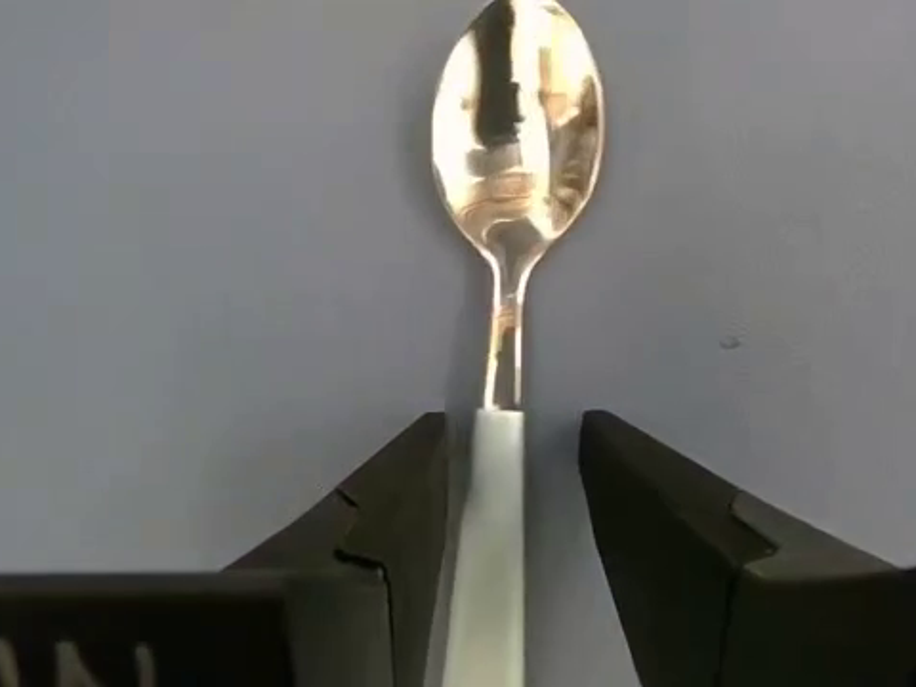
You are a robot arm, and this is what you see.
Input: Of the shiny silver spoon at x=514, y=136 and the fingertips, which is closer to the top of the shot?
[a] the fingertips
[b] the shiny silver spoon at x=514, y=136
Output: b
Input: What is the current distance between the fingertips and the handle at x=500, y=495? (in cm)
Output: 1.0 cm
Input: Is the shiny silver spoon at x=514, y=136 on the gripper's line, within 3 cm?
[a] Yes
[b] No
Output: b
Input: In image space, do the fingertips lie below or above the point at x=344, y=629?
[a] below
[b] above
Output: b
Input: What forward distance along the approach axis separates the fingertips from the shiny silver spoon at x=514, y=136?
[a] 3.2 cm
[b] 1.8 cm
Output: b
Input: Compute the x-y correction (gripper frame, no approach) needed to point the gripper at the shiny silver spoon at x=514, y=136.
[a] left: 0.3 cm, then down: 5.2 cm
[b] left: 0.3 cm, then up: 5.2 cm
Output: b
